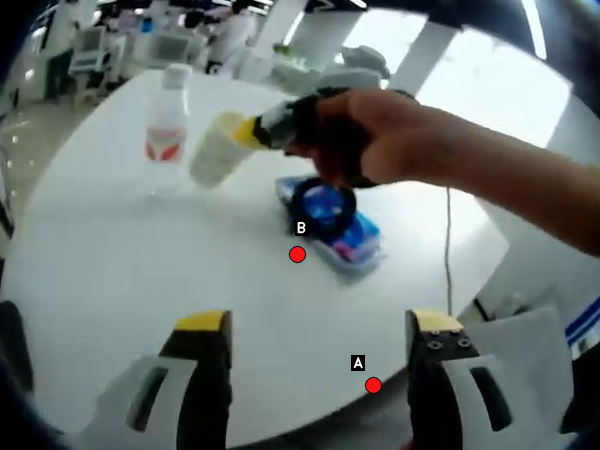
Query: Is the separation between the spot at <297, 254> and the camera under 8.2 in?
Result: no
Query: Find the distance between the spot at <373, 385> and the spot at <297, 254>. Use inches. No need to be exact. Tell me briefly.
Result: Taking depth into account, the spot at <373, 385> and the spot at <297, 254> are 8 in apart.
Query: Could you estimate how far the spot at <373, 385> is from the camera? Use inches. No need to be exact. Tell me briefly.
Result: Along the camera's viewing axis, the spot at <373, 385> is 8 in out.
